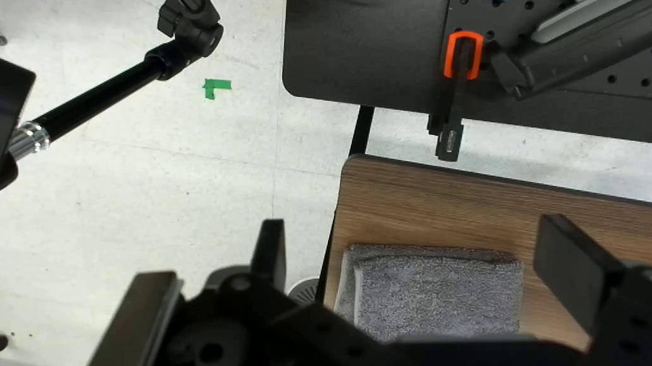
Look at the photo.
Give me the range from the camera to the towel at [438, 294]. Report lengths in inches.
18.4
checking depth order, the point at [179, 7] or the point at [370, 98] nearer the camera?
point at [179, 7]
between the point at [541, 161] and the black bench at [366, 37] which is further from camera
point at [541, 161]
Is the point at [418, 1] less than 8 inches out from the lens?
no
